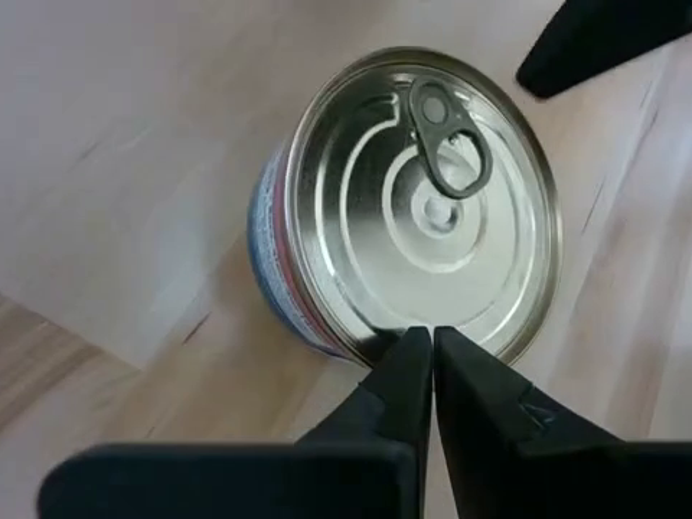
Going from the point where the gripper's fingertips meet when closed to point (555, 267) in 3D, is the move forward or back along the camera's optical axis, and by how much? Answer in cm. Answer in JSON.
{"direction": "forward", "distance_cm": 2.0}

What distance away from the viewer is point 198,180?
133 millimetres

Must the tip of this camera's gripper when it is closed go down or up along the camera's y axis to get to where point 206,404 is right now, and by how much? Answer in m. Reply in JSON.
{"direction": "down", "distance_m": 0.019}

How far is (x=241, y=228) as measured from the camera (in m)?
0.138

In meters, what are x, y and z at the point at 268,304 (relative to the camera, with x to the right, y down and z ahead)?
(-0.022, 0.013, 0.137)

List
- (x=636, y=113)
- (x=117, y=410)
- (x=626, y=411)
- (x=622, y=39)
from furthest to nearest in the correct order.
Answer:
(x=636, y=113)
(x=626, y=411)
(x=117, y=410)
(x=622, y=39)

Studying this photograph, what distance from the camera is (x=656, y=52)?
0.816 ft

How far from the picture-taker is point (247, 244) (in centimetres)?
13.8

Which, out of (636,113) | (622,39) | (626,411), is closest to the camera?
(622,39)

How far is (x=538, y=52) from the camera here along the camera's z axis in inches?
4.07

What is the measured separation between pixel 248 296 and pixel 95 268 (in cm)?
3.8

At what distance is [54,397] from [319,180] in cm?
8.0

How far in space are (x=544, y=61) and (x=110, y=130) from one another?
4.25 inches

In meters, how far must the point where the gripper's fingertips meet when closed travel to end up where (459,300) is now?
0.015

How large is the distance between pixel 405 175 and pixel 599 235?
0.465 ft

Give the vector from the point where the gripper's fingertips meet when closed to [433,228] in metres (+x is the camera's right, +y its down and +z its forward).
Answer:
(0.002, -0.028, 0.008)

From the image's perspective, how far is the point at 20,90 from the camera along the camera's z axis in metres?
0.118

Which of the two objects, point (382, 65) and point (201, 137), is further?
point (201, 137)

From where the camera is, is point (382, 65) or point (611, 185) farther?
point (611, 185)

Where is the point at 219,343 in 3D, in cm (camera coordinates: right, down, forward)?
(-3.4, 2.3, 13.2)

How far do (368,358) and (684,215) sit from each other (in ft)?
0.783

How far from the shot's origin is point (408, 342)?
0.093 m

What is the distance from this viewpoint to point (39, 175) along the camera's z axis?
118 millimetres

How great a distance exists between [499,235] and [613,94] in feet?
0.528

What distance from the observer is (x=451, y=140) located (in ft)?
0.392

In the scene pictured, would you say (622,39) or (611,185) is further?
(611,185)

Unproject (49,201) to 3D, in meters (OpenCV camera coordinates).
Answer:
(-0.071, -0.014, 0.118)
